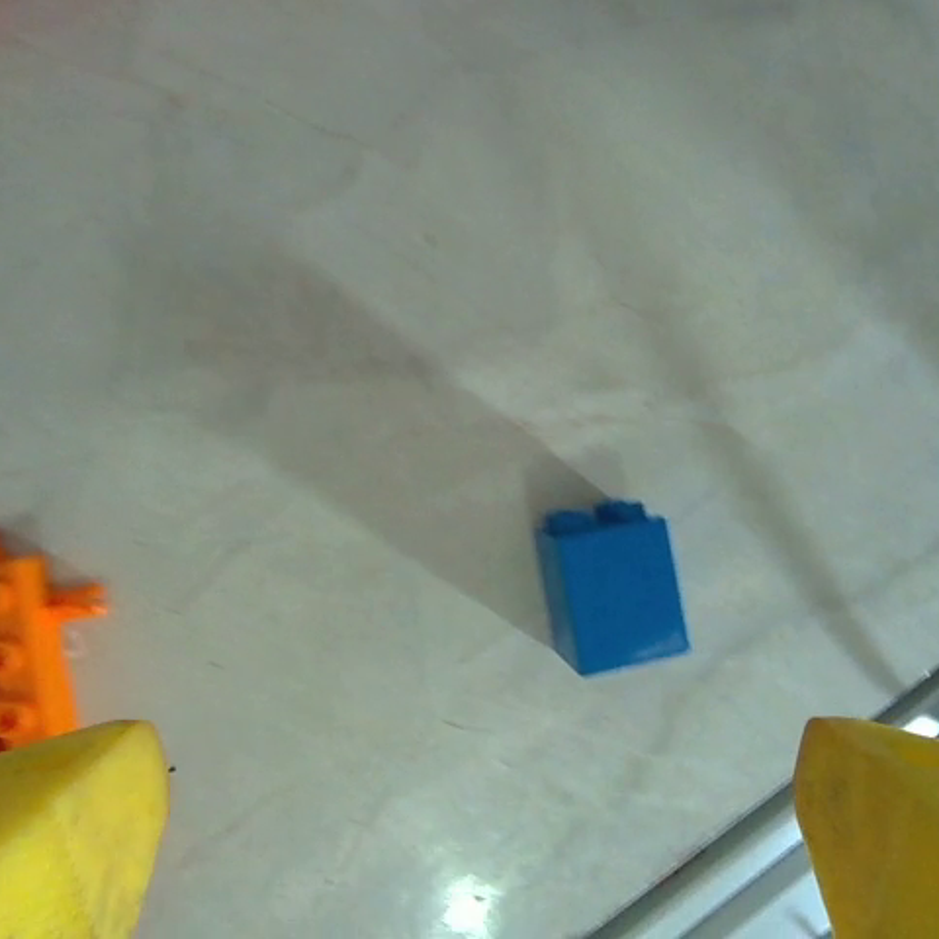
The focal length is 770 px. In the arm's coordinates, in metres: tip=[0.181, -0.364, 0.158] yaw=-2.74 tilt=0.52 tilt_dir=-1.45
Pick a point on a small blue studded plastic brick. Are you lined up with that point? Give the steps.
Small blue studded plastic brick: pixel (607, 562)
Where the gripper would land: (402, 612)
Error right in the image ≈ 0.052 m
Error up in the image ≈ 0.016 m
Image right, in the arm's axes = (cos(yaw), sin(yaw)) = (cos(-2.74), sin(-2.74)) = (-0.920, -0.391)
Image up, in the arm's axes = (-sin(yaw), cos(yaw)) = (0.391, -0.920)
Move = error right × image right + error up × image up = 0.052 × (-0.920, -0.391) + 0.016 × (0.391, -0.920) = (-0.042, -0.035) m
Goal = tip + move = (0.181, -0.364) + (-0.042, -0.035) = (0.139, -0.399) m
Length of the move = √((-0.042)² + (-0.035)²) = 0.055 m
Lined up (within 0.02 m)? 0.055 ≥ 0.02, so no
